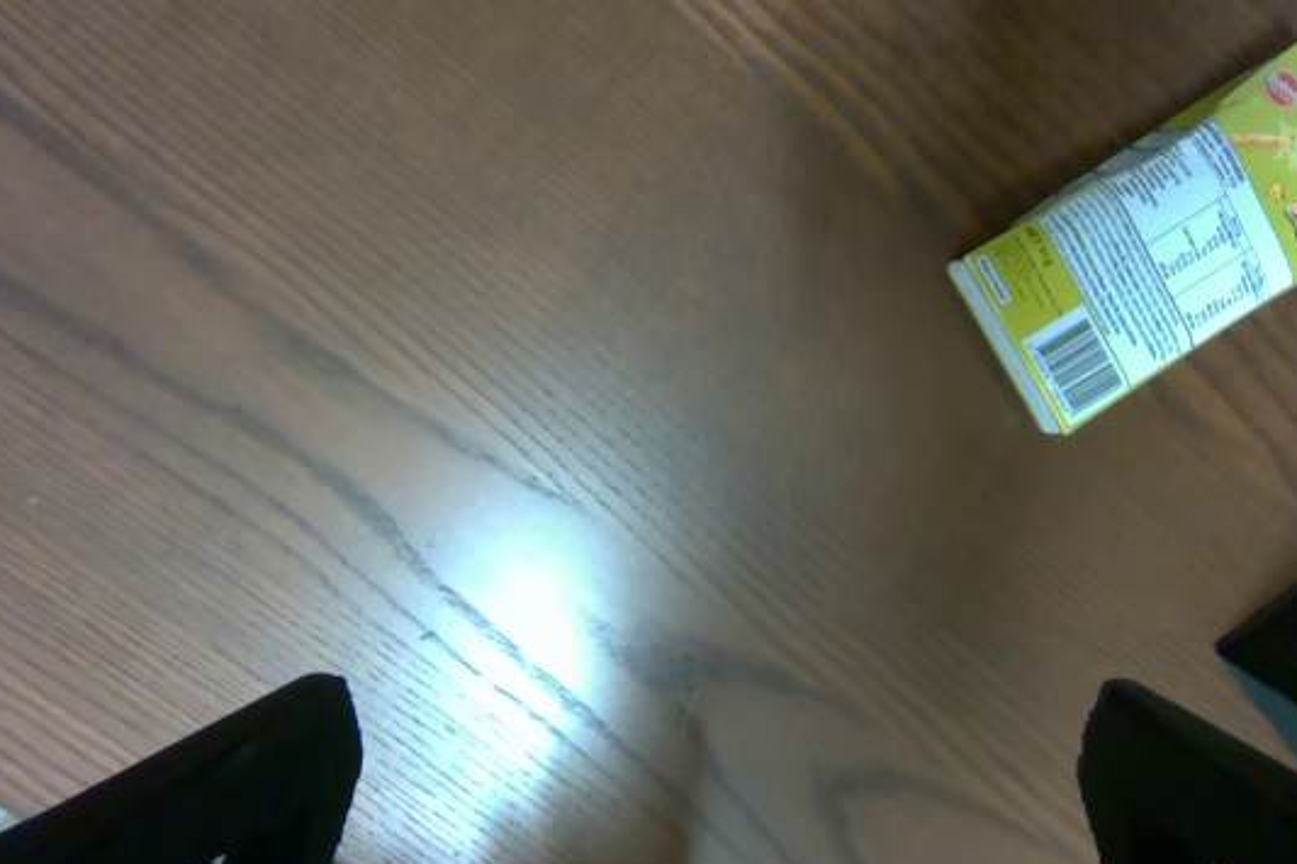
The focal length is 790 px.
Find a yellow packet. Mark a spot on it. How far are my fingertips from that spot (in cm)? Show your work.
Where the fingertips would meet: pixel (705, 719), depth ≈ 9.5 cm
Yellow packet: pixel (1234, 203), depth ≈ 28.6 cm
Ahead = object depth - fingertip depth = 28.6 - 9.5 = 19.1 cm
Right of the fingertips ≈ 19.2 cm
Down from the fingertips ≈ -12.0 cm
Distance = sqrt(ahead^2 + right^2 + down^2) = sqrt(19.1^2 + 19.2^2 + (-12.0)^2) = 29.6 cm
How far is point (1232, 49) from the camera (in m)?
0.312
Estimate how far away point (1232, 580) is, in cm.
33.9
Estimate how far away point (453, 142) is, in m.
0.313
